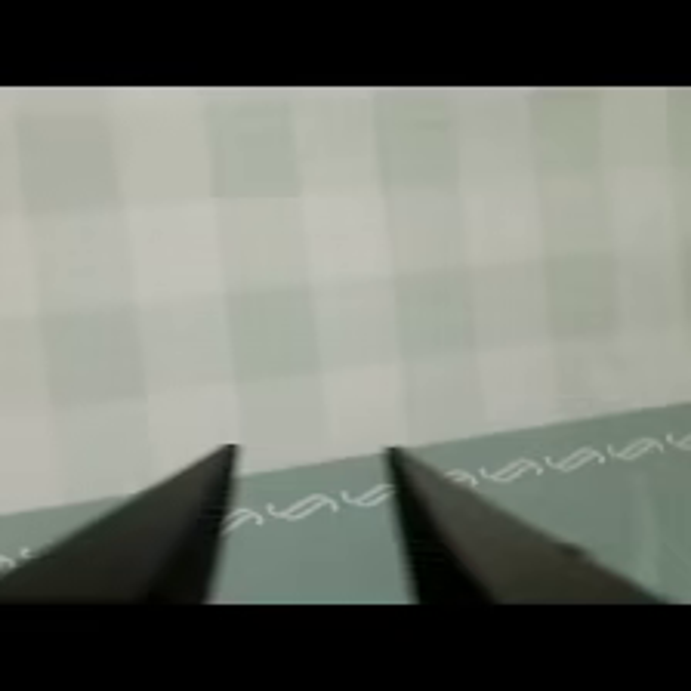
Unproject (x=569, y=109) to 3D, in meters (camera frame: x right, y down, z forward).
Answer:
(0.121, -0.121, 0.362)

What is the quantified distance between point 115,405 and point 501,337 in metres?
0.181

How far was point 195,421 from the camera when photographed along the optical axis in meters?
0.323

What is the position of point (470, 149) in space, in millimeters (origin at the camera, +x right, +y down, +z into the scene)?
(70, -98, 350)

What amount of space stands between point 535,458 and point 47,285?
237mm

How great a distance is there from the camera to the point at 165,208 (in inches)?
12.54

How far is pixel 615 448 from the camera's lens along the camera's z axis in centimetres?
37.1

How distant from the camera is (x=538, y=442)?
0.361 meters

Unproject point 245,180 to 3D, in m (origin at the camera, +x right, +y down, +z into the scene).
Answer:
(-0.034, -0.078, 0.326)

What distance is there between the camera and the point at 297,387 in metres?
0.333

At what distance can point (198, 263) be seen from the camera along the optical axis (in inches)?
12.70

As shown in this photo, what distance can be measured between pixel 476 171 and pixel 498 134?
0.070ft

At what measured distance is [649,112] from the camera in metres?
0.372

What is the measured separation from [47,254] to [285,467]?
5.37 inches

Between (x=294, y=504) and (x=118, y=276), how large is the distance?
126 millimetres

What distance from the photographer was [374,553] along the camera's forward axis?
34.2 centimetres

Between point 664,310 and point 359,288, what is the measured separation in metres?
0.162

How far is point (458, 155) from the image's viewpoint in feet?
1.145
